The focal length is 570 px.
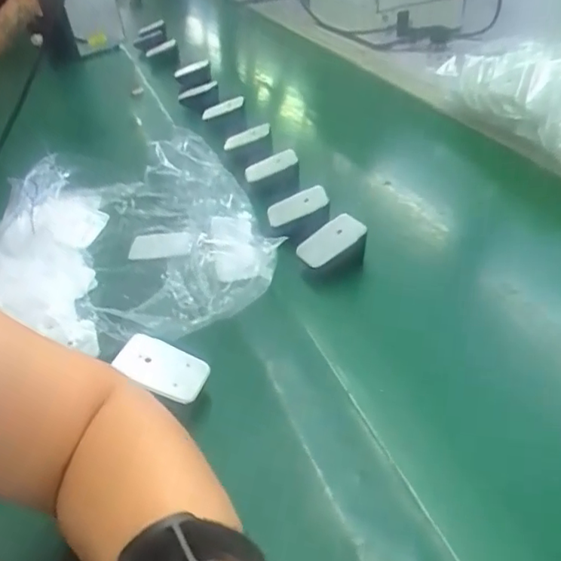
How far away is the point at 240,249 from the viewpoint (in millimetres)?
547

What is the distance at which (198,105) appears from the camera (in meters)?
0.865

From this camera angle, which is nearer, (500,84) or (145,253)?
(145,253)

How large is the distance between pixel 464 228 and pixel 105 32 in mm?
754

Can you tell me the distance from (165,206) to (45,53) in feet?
1.923

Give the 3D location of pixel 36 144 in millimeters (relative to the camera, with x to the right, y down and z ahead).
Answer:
(-421, -235, 990)

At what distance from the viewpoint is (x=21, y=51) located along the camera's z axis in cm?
108.0

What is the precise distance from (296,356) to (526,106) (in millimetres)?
439

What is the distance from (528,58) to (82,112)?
700 mm

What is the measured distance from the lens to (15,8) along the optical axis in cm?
106.0

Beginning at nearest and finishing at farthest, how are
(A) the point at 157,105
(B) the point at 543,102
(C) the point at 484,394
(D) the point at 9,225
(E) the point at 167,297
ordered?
1. (E) the point at 167,297
2. (D) the point at 9,225
3. (B) the point at 543,102
4. (C) the point at 484,394
5. (A) the point at 157,105

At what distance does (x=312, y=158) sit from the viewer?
1.002 metres

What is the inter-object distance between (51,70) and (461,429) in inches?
35.84

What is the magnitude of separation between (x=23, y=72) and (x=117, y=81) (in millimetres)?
214

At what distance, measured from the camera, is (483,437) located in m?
0.802

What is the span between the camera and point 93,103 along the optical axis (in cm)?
98.9

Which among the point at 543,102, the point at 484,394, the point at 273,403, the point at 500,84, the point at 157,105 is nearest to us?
the point at 273,403

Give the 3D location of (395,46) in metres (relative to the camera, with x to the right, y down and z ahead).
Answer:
(0.193, -0.394, 0.964)

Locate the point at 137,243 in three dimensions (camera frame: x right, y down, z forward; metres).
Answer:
(-0.153, -0.039, 0.613)

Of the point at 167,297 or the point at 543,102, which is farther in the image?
the point at 543,102

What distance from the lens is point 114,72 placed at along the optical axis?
1033 millimetres

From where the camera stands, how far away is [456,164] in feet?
2.453

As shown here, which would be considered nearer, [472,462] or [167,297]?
[167,297]
